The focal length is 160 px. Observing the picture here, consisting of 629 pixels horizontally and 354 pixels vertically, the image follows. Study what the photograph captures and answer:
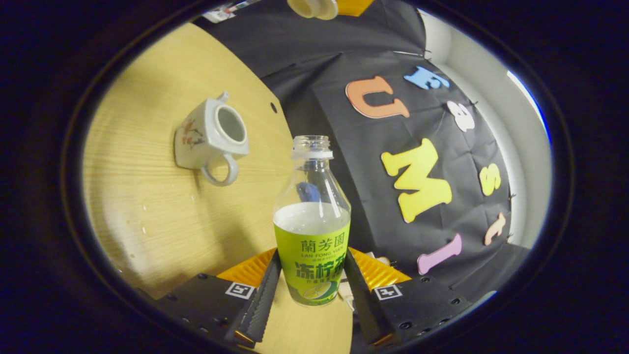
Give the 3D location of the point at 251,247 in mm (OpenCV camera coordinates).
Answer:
(-81, 95, 173)

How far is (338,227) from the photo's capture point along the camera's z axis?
0.09 meters

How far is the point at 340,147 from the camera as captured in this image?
63.9 centimetres

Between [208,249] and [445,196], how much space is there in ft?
2.77

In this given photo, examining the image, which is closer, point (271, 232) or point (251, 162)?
point (271, 232)

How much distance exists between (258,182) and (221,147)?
15.8cm

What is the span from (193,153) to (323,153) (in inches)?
4.34

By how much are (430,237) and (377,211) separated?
314 mm

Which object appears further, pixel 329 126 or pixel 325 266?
pixel 329 126

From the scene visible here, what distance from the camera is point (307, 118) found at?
674mm

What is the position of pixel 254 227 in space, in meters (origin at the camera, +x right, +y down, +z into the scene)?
(-0.085, 0.073, 0.201)

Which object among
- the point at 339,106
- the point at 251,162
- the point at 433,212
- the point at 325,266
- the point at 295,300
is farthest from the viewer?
the point at 339,106

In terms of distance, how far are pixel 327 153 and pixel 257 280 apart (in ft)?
0.33

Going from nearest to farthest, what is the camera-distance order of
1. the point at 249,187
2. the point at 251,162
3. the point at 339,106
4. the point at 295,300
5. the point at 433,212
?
the point at 295,300 → the point at 249,187 → the point at 251,162 → the point at 433,212 → the point at 339,106

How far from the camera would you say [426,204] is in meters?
0.56

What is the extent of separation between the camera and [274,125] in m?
0.50

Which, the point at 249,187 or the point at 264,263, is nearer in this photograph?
the point at 264,263

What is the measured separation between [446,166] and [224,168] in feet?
2.85

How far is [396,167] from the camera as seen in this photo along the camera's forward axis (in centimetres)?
60.6

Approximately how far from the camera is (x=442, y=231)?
1.713 ft

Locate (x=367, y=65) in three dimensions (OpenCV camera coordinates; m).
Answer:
(0.331, -0.834, 0.703)

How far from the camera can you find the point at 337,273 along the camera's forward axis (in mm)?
105

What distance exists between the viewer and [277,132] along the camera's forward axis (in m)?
0.50
